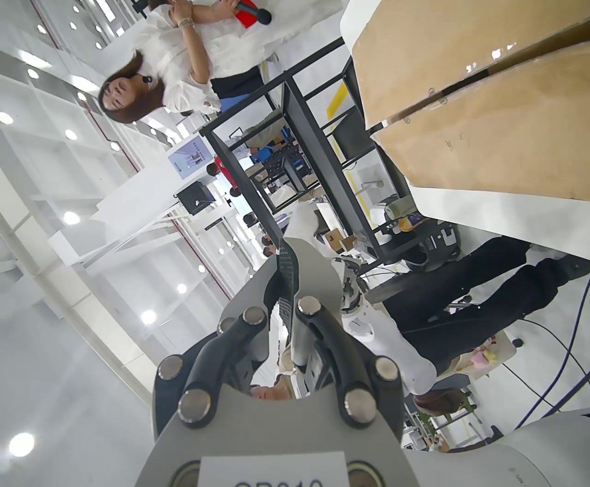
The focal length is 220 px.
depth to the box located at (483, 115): 19 centimetres
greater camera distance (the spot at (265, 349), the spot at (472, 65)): the spot at (472, 65)
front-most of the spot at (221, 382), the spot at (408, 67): the spot at (221, 382)
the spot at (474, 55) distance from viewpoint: 16 centimetres
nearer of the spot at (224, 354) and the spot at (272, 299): the spot at (224, 354)
